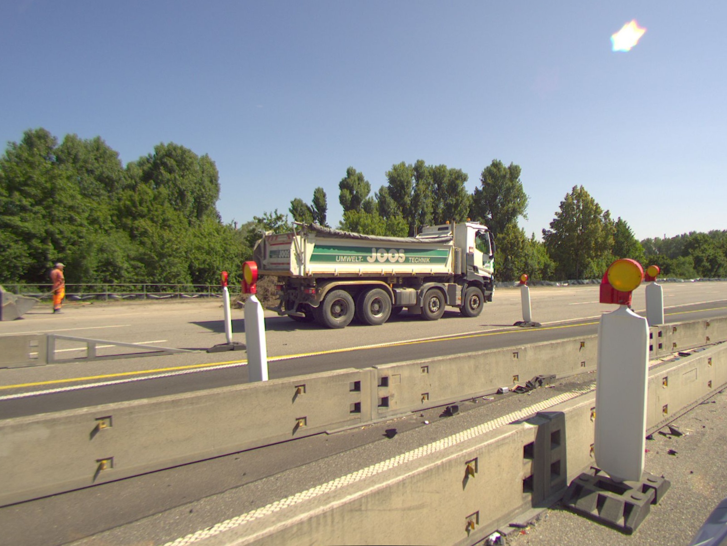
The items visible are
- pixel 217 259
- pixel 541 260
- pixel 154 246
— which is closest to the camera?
pixel 154 246

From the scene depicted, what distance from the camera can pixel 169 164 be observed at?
2160 inches

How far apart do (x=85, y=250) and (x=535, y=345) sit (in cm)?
2533

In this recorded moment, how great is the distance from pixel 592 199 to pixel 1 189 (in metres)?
57.2

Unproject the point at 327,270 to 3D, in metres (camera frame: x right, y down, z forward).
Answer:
(-0.95, -0.08, 12.39)

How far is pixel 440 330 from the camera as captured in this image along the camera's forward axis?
12175mm

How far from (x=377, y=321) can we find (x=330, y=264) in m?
2.27

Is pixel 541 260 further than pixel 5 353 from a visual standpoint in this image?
Yes

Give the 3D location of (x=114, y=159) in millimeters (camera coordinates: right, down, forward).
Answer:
(-31002, -13642, 57726)

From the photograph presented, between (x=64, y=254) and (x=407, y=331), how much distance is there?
74.7 feet

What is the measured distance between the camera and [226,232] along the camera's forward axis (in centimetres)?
3579

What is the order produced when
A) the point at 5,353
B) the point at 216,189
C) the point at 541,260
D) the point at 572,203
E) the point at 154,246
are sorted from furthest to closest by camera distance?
1. the point at 216,189
2. the point at 572,203
3. the point at 541,260
4. the point at 154,246
5. the point at 5,353

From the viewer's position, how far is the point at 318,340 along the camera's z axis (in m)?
10.5

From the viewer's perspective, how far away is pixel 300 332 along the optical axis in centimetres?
1169

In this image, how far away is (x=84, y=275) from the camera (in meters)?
26.3

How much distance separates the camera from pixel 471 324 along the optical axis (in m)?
13.6

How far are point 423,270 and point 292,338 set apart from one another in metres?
5.37

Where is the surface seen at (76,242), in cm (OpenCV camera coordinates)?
(-1687, -173, 2731)

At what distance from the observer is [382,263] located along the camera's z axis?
45.0ft

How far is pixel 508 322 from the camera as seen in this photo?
14125mm

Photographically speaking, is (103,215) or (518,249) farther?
(518,249)

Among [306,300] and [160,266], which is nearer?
[306,300]

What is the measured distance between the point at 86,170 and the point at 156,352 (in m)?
67.5
